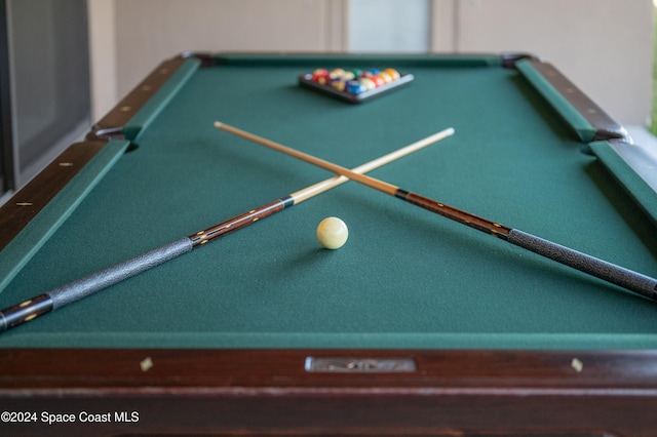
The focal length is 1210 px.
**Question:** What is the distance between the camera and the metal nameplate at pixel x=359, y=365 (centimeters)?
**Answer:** 168 centimeters

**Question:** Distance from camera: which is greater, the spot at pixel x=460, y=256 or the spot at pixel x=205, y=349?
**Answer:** the spot at pixel x=460, y=256

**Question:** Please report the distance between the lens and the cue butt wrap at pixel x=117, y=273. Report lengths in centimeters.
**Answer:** 192 centimeters

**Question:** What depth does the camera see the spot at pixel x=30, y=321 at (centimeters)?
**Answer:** 179 centimeters

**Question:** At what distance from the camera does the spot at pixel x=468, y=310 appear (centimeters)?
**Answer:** 183 centimeters

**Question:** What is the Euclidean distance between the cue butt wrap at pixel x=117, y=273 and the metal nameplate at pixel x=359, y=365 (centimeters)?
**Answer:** 47 centimeters

